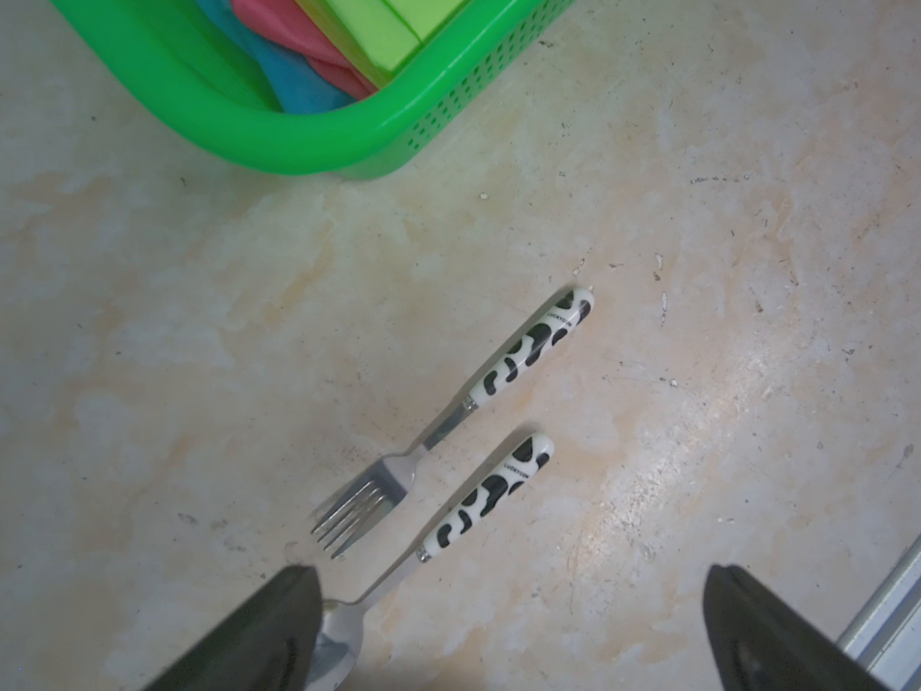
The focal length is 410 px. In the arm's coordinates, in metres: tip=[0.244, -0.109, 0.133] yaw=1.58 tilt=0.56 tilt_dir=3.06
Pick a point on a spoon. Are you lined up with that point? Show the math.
Spoon: at (483, 499)
Spot straight below the gripper: (483, 462)
Offset right in the picture: about 0.000 m
Offset up in the picture: about -0.015 m
Picture right, in the arm's axes = (cos(yaw), sin(yaw)) = (cos(1.58), sin(1.58)) = (-0.009, 1.000)
Picture up, in the arm's axes = (-sin(yaw), cos(yaw)) = (-1.000, -0.009)
Move = offset right * picture right + offset up * picture up = 0.000 * (-0.009, 1.000) + (-0.015) * (-1.000, -0.009) = (0.015, 0.000) m
New position = tip + move = (0.244, -0.109) + (0.015, 0.000) = (0.259, -0.109) m
Length of the move = sqrt(0.015^2 + 0.000^2) = 0.015 m
Lined up (within 0.02 m)? 0.015 < 0.02, so yes
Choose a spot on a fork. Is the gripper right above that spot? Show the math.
Fork: at (496, 375)
Spot straight below the gripper: (483, 462)
Offset right in the picture: about 0.006 m
Offset up in the picture: about 0.042 m
Picture right, in the arm's axes = (cos(yaw), sin(yaw)) = (cos(1.58), sin(1.58)) = (-0.009, 1.000)
Picture up, in the arm's axes = (-sin(yaw), cos(yaw)) = (-1.000, -0.009)
Move = offset right * picture right + offset up * picture up = 0.006 * (-0.009, 1.000) + 0.042 * (-1.000, -0.009) = (-0.042, 0.006) m
New position = tip + move = (0.244, -0.109) + (-0.042, 0.006) = (0.202, -0.103) m
Length of the move = sqrt((-0.042)^2 + 0.006^2) = 0.042 m
Lined up (within 0.02 m)? 0.042 >= 0.02, so no
